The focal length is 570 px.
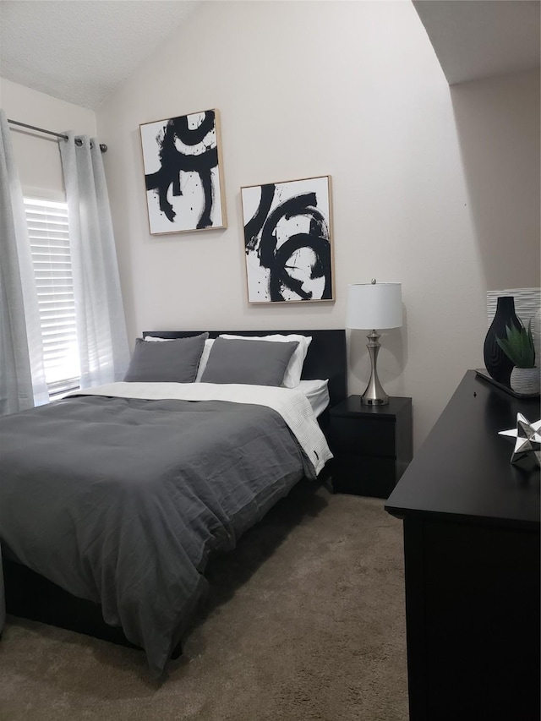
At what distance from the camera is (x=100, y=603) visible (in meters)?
2.02

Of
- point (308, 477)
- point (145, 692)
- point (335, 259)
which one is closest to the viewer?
point (145, 692)

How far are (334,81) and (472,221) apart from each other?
1242mm

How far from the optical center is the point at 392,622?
83.6 inches

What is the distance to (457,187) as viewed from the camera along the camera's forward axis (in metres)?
3.34

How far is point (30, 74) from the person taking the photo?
12.4 ft

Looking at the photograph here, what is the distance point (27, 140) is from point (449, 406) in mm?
3350

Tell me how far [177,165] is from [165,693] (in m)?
3.38

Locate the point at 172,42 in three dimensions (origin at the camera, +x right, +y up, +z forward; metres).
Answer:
(-0.69, 2.24, 4.05)

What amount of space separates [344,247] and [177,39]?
194 cm

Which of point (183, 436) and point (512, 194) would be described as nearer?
point (183, 436)

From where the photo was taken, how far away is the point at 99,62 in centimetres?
399

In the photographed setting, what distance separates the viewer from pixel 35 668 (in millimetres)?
1978

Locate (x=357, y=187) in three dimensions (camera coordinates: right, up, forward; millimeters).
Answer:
(548, 1086, 3600)

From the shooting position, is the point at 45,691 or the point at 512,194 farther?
the point at 512,194

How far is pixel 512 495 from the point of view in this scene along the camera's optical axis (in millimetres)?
1158

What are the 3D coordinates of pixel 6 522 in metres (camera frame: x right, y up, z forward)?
(-0.99, -0.61, 2.16)

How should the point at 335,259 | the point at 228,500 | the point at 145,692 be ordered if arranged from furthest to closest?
the point at 335,259 → the point at 228,500 → the point at 145,692

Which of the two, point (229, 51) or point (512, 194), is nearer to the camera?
point (512, 194)

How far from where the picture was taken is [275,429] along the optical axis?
9.29ft

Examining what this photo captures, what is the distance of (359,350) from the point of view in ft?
12.2

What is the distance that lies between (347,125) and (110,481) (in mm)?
2674

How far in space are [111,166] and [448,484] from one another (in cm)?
399
